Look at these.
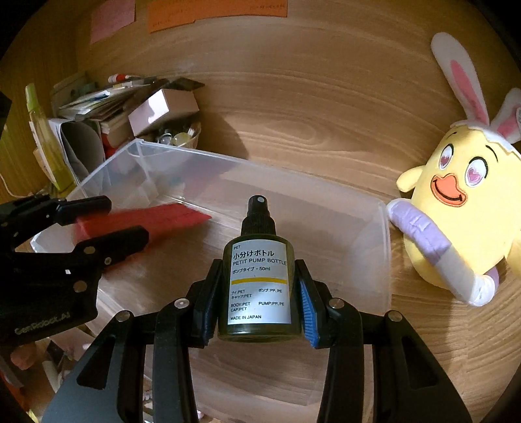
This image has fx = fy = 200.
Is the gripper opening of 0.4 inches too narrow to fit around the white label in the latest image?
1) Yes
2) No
1)
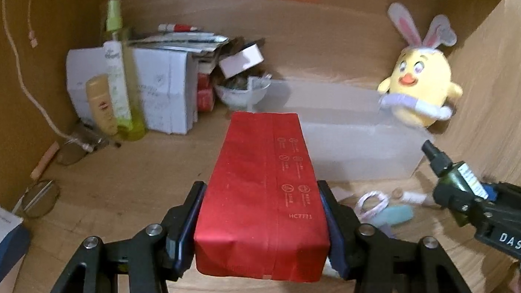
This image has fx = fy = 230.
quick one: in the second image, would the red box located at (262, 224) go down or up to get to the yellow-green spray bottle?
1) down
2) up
2)
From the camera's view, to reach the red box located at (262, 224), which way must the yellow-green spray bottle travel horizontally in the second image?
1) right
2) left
1)
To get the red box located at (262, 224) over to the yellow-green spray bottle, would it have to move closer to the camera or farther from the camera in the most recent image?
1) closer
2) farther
2)
